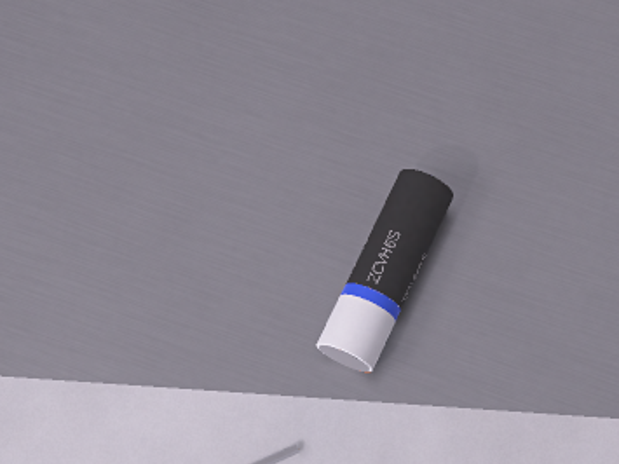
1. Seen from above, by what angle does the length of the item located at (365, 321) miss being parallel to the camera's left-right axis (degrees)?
65
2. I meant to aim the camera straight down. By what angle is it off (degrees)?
21
